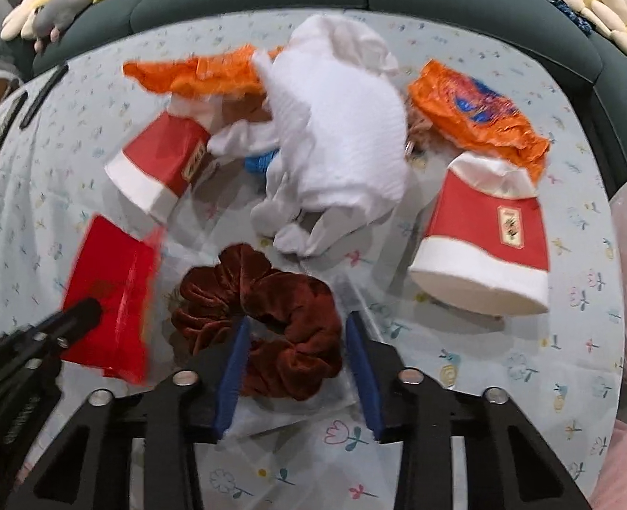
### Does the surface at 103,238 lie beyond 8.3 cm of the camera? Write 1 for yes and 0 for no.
1

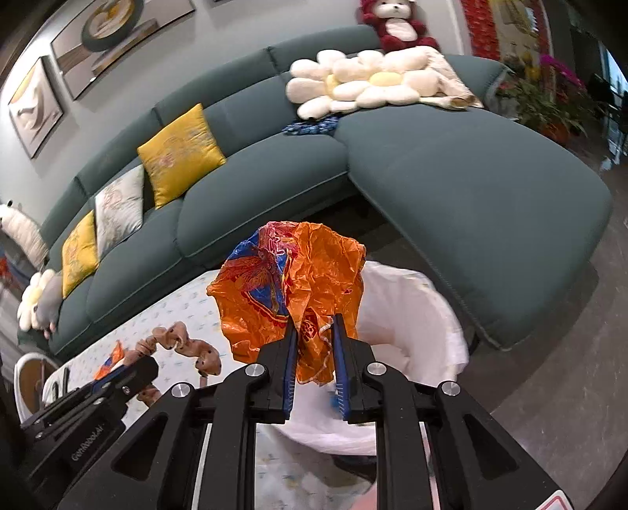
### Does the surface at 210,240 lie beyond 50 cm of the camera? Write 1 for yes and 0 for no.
1

